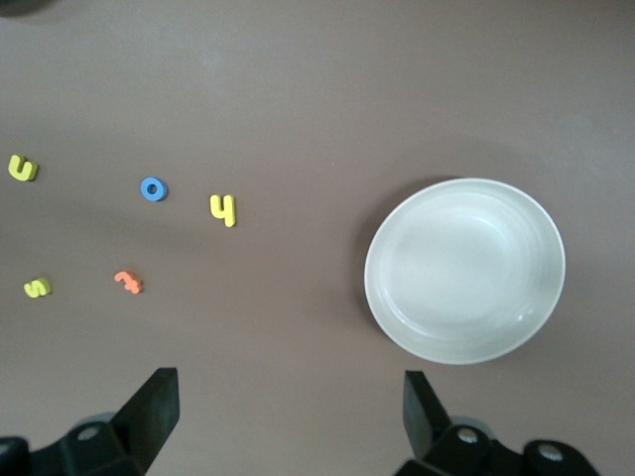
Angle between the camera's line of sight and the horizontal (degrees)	75°
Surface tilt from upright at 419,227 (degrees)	83°
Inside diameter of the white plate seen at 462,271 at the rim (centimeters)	19 centimetres
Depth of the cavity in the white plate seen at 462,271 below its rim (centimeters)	2 centimetres
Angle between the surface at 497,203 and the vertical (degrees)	65°
